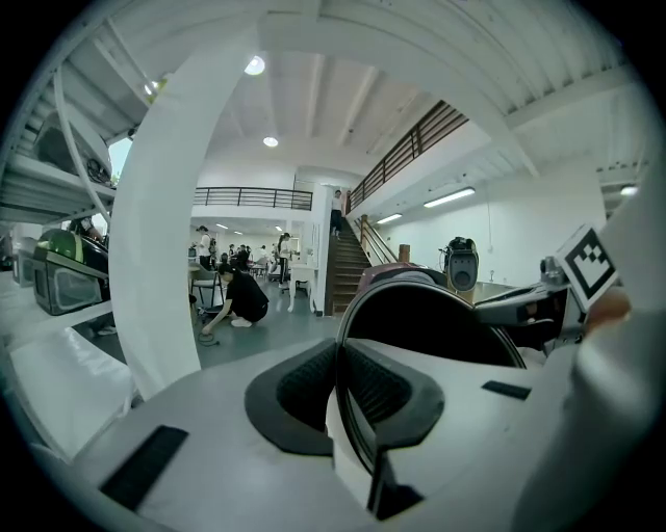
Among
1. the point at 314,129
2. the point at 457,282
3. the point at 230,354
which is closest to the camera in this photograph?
the point at 230,354

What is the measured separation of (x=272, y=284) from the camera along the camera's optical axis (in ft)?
13.827

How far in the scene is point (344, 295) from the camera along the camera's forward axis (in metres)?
2.881

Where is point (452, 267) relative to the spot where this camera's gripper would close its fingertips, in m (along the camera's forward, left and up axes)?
(1.496, -1.351, 0.006)

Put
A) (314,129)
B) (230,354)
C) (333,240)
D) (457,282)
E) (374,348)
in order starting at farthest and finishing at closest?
1. (314,129)
2. (333,240)
3. (457,282)
4. (230,354)
5. (374,348)

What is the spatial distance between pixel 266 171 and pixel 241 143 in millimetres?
1539

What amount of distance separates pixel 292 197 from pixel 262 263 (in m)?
2.767

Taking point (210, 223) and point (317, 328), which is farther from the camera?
point (210, 223)

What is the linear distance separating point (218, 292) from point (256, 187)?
4.587m

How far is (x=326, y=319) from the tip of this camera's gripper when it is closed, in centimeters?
240.1

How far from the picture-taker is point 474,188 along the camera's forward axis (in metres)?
1.958

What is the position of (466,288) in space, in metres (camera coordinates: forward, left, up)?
(1.425, -1.429, -0.274)

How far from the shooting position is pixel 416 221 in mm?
3831

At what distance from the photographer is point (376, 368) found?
76 millimetres

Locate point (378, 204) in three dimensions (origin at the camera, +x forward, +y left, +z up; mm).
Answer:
(3761, -1049, 1511)

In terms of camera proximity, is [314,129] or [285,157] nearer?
[314,129]

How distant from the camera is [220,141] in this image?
13.767ft

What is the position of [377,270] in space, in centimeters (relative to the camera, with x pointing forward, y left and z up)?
(29.8, -7.8, -1.4)

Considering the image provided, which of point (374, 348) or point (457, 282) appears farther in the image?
point (457, 282)

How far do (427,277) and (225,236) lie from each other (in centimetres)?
651.3

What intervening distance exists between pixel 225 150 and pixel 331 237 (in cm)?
601.7

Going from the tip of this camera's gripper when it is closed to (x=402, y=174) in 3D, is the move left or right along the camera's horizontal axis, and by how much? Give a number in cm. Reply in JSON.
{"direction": "right", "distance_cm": 130.7}

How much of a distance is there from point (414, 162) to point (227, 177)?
619.6 cm

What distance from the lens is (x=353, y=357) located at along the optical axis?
97 mm

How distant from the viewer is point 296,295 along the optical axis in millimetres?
3409

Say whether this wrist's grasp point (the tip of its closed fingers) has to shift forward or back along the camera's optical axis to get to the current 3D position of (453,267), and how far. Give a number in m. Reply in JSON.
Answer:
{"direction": "forward", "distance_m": 1.480}

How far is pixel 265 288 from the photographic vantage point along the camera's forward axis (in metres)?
3.786
